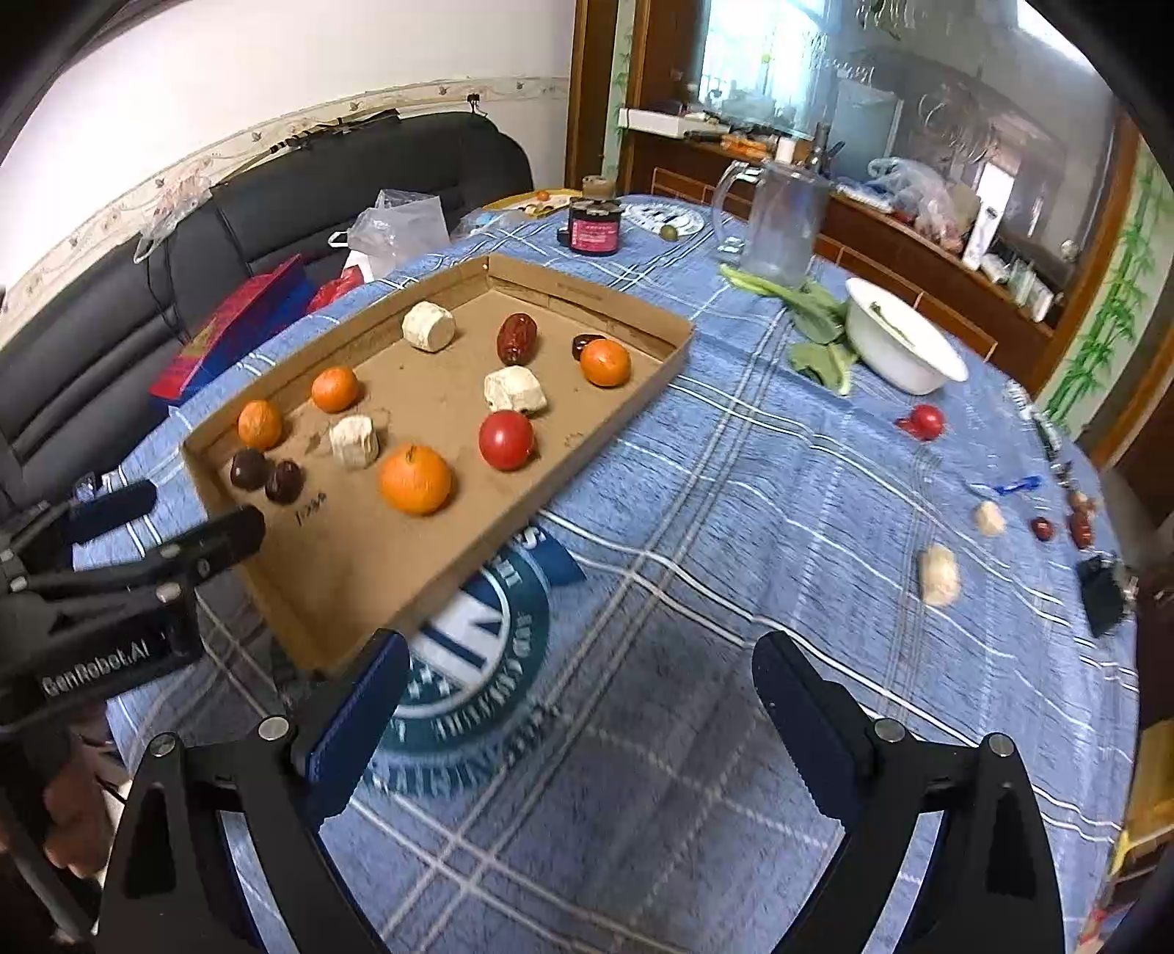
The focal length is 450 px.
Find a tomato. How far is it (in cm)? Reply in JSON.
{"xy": [507, 435], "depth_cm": 22.9}
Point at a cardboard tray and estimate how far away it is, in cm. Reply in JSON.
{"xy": [344, 564], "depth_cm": 20.3}
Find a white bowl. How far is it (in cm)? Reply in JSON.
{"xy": [899, 343], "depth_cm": 29.5}
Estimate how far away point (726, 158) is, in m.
0.794
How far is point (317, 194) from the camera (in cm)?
75.4
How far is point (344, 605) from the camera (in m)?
0.191
